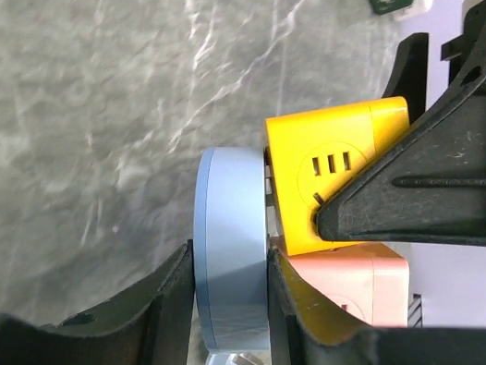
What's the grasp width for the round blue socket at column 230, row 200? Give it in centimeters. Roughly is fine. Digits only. 3
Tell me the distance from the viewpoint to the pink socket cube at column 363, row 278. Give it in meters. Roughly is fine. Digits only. 0.16
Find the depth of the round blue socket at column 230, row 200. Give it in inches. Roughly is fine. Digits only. 5
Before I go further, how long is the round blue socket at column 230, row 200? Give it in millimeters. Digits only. 86
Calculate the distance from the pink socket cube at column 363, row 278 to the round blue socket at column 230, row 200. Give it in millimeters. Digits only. 68
